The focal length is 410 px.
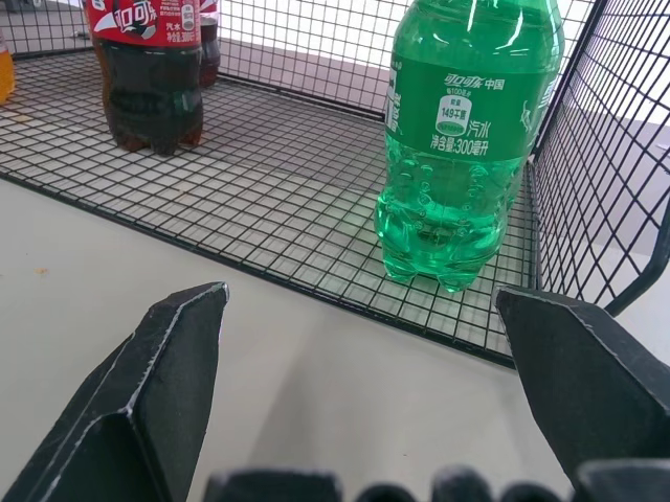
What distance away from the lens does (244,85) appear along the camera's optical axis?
1.416 ft

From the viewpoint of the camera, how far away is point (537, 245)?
243 millimetres

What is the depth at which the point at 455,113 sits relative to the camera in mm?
153

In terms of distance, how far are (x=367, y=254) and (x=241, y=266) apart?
0.07 meters

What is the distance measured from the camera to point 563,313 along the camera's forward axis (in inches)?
3.07

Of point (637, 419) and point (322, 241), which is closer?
point (637, 419)

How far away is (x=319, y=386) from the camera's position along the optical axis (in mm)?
148

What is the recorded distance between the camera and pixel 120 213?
21.3cm

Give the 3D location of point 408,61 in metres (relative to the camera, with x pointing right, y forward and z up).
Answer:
(0.029, 0.152, 0.070)

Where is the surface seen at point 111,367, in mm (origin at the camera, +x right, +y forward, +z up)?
(-34, 64, -18)

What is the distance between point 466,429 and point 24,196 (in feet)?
0.78

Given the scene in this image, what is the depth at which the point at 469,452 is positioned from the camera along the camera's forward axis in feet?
0.44

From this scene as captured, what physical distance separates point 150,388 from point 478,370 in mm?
136

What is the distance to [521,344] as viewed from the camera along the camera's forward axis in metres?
0.09

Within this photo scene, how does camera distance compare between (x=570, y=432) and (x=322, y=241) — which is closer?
(x=570, y=432)

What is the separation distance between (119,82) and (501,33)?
0.686 feet

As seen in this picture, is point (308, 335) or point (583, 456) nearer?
point (583, 456)

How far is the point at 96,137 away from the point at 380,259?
0.22m

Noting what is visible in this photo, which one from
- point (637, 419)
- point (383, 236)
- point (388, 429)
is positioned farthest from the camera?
point (383, 236)

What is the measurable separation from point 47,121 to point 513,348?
330 mm

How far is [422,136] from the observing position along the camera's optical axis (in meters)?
0.16

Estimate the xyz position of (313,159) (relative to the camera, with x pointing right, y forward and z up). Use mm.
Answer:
(-12, 309, 68)

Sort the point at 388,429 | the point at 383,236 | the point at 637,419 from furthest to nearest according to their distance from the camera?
the point at 383,236 > the point at 388,429 > the point at 637,419
